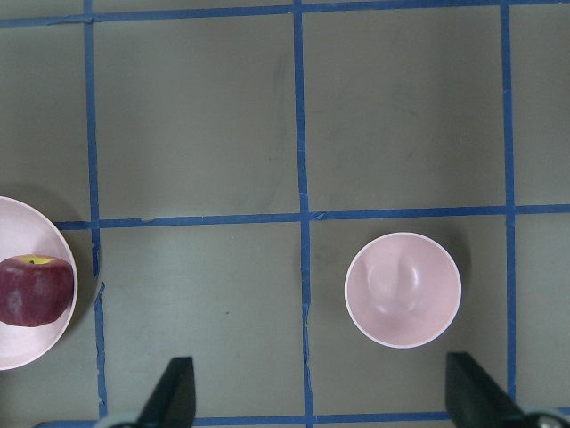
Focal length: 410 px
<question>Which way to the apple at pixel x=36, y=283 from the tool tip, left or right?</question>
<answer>left</answer>
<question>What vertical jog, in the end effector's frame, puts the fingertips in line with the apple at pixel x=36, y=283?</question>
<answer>3.5 centimetres down</answer>
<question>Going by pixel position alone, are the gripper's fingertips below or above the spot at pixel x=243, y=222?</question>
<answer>below</answer>
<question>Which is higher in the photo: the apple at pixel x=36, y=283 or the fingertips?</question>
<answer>the apple at pixel x=36, y=283</answer>
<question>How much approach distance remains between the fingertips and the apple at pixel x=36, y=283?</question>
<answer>approximately 24.2 centimetres</answer>
